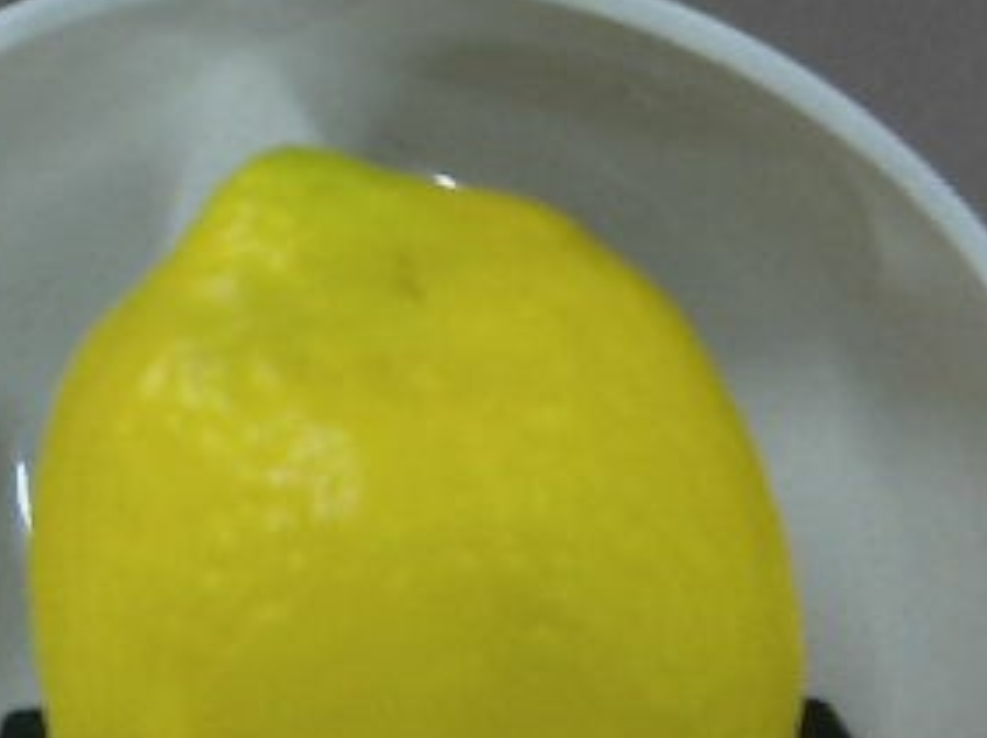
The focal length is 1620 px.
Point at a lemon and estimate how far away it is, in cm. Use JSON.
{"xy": [414, 617], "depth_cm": 11.9}
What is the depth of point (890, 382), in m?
0.184
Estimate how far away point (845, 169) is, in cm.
15.8
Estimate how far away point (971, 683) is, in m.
0.173
